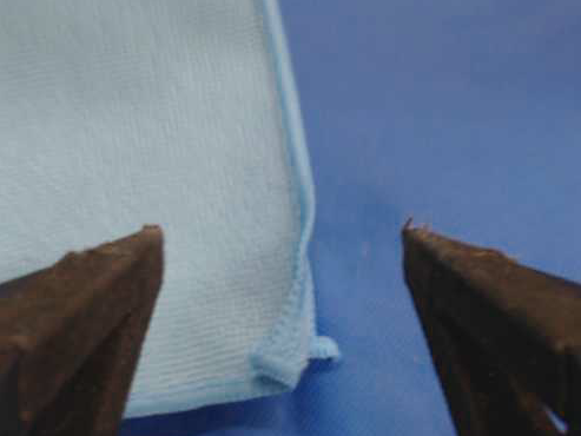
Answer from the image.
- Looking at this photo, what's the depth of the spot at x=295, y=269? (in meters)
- 0.208m
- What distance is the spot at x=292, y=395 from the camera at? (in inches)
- 8.0in
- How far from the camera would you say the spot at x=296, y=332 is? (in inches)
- 7.9in
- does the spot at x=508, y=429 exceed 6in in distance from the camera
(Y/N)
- N
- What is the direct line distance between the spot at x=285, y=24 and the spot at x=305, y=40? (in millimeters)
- 9mm
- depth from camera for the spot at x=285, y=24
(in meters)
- 0.237m
